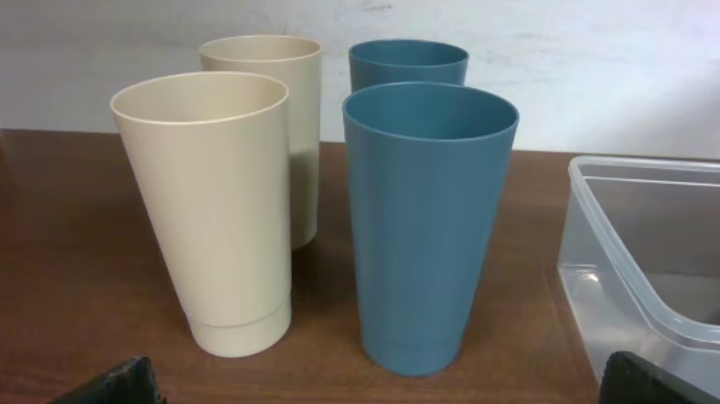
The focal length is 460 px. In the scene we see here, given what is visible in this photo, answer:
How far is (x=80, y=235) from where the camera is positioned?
1.438 feet

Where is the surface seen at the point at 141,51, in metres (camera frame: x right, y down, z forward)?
(-0.275, -0.189, 0.602)

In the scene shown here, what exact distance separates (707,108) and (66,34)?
816mm

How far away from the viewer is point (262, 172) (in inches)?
9.68

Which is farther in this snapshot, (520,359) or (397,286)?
(520,359)

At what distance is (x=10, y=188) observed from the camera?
51.8 cm

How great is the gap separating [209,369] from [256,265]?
0.084 metres

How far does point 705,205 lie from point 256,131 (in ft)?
1.121

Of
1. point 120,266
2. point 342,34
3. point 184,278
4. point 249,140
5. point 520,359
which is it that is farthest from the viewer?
point 342,34

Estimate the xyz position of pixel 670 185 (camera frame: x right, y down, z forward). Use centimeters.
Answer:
(23.9, -1.3, 34.0)

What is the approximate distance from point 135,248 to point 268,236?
0.688 feet

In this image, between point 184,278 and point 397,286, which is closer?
point 397,286

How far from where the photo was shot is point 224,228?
0.823ft

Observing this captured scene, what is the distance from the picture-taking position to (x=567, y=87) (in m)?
0.568

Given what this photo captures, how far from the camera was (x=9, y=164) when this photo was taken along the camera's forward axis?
0.572 metres

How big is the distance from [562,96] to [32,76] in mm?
692

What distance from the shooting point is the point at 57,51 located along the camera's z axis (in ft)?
2.014

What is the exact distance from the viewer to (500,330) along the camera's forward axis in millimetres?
327

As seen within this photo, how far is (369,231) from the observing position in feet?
0.800

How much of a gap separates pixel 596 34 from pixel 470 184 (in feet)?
1.441

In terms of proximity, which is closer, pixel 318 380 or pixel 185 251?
pixel 185 251

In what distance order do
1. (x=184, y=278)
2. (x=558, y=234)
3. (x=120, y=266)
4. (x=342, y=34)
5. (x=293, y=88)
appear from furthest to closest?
(x=342, y=34)
(x=558, y=234)
(x=120, y=266)
(x=293, y=88)
(x=184, y=278)

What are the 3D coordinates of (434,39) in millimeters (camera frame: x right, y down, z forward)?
(91, -196, 557)
